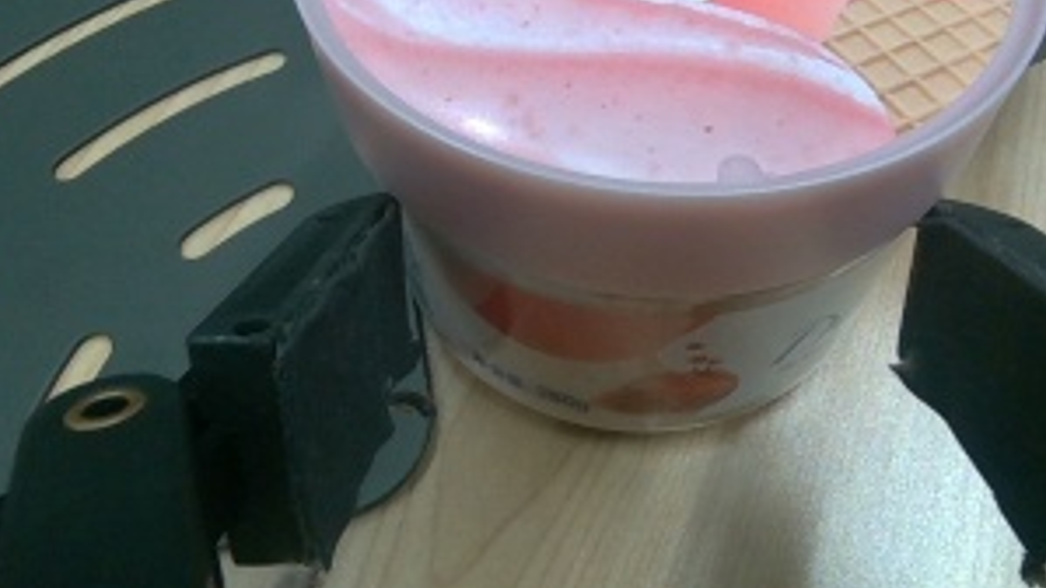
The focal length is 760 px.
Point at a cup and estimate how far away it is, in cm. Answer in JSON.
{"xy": [673, 15], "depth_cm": 7.7}
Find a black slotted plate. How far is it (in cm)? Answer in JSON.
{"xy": [85, 274], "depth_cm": 15.4}
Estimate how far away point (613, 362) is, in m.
0.094
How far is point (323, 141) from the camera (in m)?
0.170
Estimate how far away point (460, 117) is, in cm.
7.1
